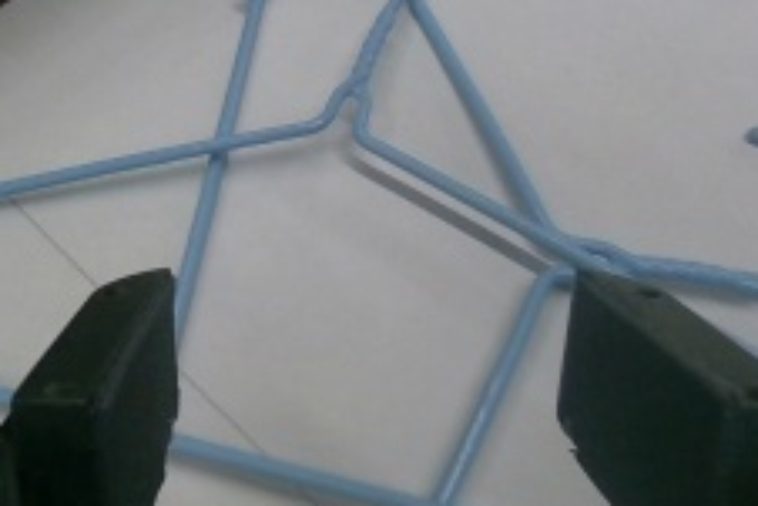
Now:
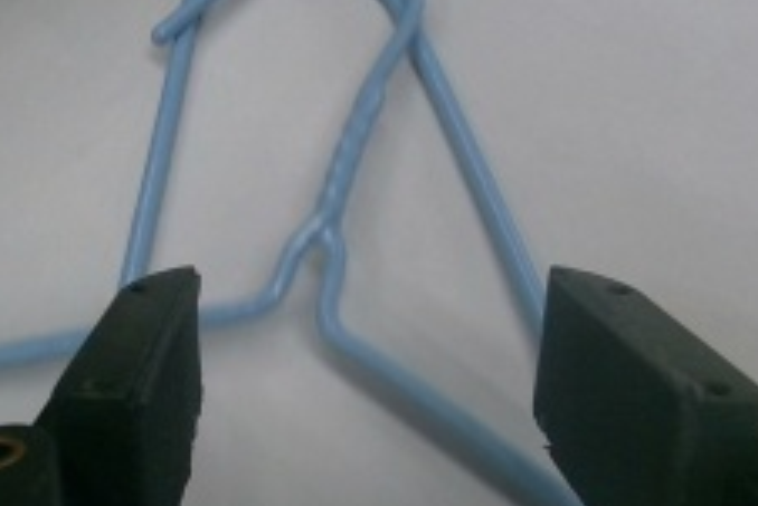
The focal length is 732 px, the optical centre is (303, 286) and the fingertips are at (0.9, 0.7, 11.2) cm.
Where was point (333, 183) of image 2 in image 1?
[362, 61]
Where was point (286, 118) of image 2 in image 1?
[328, 37]
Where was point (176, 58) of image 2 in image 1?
[253, 7]
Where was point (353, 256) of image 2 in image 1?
[376, 106]
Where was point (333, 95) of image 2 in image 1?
[360, 25]
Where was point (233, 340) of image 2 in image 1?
[290, 157]
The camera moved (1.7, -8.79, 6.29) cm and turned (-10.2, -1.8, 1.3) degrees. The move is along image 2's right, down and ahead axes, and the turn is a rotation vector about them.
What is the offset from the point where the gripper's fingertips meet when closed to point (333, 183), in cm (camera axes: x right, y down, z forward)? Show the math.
Match in image 1: (362, 61)
Lens distortion: small
With the camera's turn undone = (362, 61) rotated by (10.2, 1.8, -1.3) degrees = (384, -94)
Shift in y = -94 − 183 = -277 px
Pixels from centre = -94 − 286 = -380 px
Depth = (focal length × move down − pixels from centre × move ahead) ÷ shift = (732 × (-8.79) − (-380) × 6.29) ÷ (-277) = (-6434.28 − (-2390.2)) ÷ (-277) = -4044.08 ÷ (-277) = 14.6 cm
Right of the camera = (x − centre x) × depth ÷ focal length = (333 − 303) × 14.6 ÷ 732 = 0.6 cm
Down from the camera = (y − centre y) × depth ÷ focal length = (183 − 286) × 14.6 ÷ 732 = -2.1 cm
Offset = (right, down, depth) − fingertips = (0.6, -2.1, 14.6) − (0.9, 0.7, 11.2) = (-0.3, -2.8, 3.4) cm
Would closing now pinch that exact spot? no
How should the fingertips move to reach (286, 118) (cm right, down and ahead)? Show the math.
Match in image 1: (328, 37)
Lens distortion: small
With the camera's turn undone = (328, 37) rotated by (10.2, 1.8, -1.3) degrees = (346, -121)
Shift in y = -121 − 118 = -239 px
Pixels from centre = -121 − 286 = -407 px
Depth = (focal length × move down − pixels from centre × move ahead) ÷ shift = (732 × (-8.79) − (-407) × 6.29) ÷ (-239) = (-6434.28 − (-2560.03)) ÷ (-239) = -3874.25 ÷ (-239) = 16.2 cm
Right of the camera = (x − centre x) × depth ÷ focal length = (286 − 303) × 16.2 ÷ 732 = -0.4 cm
Down from the camera = (y − centre y) × depth ÷ focal length = (118 − 286) × 16.2 ÷ 732 = -3.7 cm
Offset = (right, down, depth) − fingertips = (-0.4, -3.7, 16.2) − (0.9, 0.7, 11.2) = (-1.3, -4.4, 5.0) cm
Would closing now pinch that exact spot? no
